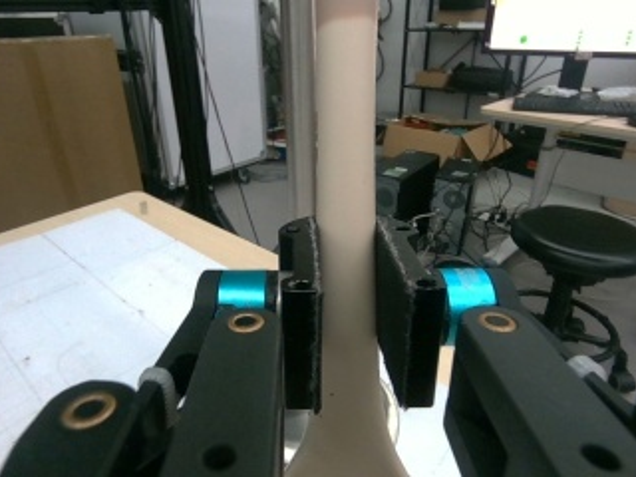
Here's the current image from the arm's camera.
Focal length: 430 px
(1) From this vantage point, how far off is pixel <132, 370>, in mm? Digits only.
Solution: 410
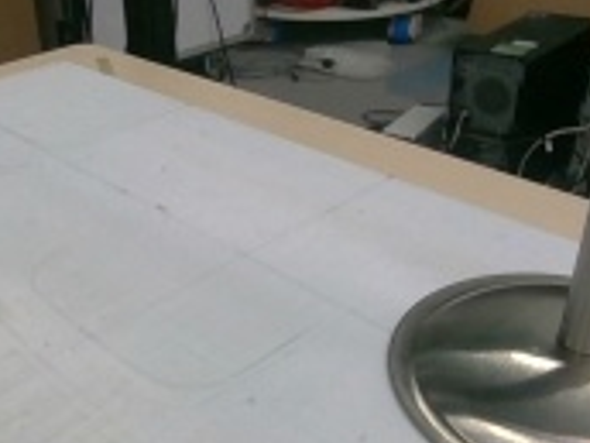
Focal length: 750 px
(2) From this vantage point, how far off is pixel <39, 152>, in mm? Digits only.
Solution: 523
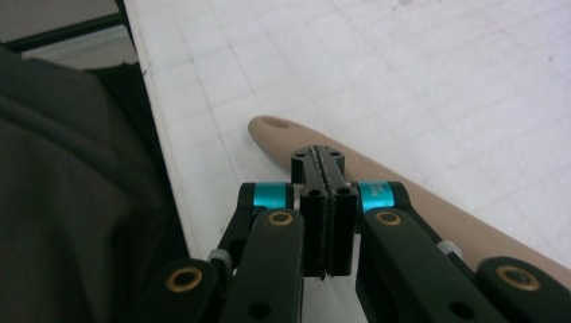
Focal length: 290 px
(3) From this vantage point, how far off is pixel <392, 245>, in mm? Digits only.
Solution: 59
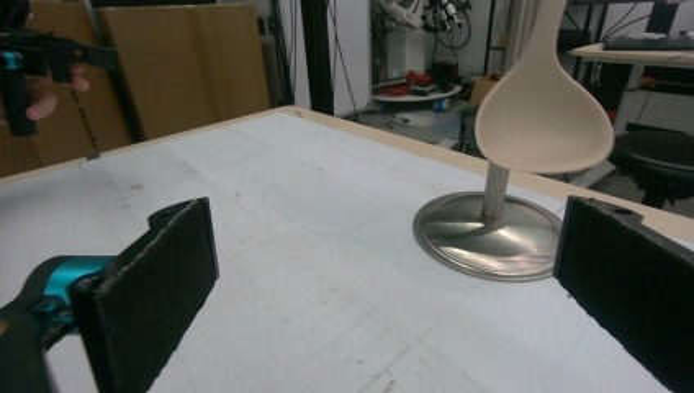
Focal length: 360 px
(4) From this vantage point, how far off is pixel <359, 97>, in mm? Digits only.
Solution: 2700
